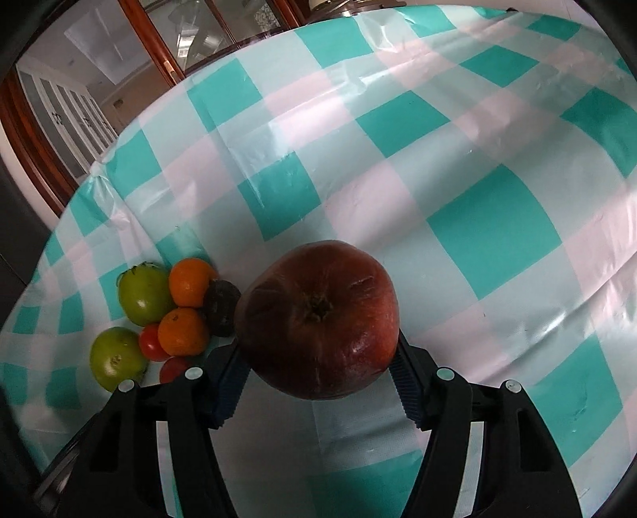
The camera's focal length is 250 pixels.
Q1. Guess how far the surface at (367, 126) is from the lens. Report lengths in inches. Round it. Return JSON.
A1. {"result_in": 7}

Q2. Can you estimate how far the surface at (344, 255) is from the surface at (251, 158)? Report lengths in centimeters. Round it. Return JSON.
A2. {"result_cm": 14}

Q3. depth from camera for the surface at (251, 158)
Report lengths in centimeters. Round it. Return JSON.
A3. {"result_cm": 18}

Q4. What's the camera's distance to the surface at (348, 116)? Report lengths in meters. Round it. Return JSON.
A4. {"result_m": 0.17}

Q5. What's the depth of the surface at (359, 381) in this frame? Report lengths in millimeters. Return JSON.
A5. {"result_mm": 78}

